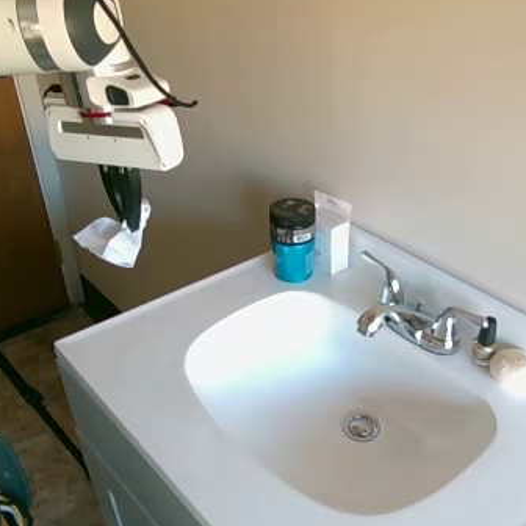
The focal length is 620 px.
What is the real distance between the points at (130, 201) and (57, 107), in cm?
14.9
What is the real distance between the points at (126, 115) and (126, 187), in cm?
11.3
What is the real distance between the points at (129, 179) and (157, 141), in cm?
9.6
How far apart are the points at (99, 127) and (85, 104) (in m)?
0.05
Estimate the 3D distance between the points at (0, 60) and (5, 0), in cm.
5.8
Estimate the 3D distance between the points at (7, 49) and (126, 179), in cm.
22.0
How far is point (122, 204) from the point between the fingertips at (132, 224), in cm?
3.7
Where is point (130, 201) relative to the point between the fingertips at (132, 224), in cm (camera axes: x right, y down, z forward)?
0.9, -2.8, -3.4
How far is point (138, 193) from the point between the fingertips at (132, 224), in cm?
5.0
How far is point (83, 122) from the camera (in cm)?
80.3
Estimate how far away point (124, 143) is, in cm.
78.5
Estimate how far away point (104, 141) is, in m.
0.80
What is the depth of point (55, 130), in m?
0.83
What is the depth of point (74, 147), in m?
0.83
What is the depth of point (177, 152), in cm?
78.6
